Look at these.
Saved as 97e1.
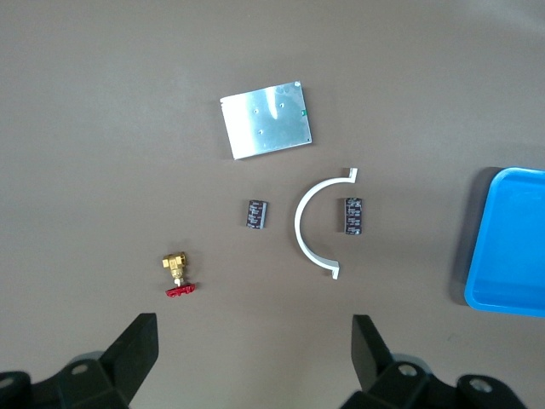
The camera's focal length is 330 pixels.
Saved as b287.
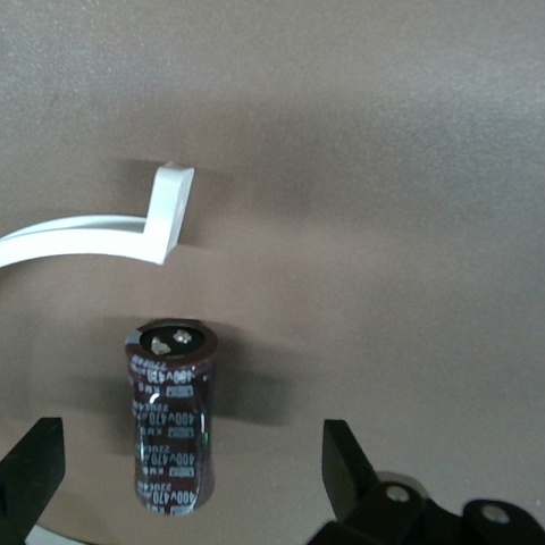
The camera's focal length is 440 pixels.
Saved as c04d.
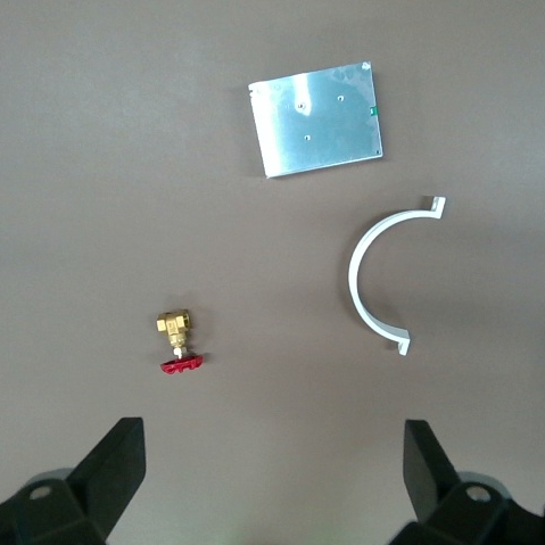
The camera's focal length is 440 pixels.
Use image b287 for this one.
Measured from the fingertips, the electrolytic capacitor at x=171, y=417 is 3.4 cm away.
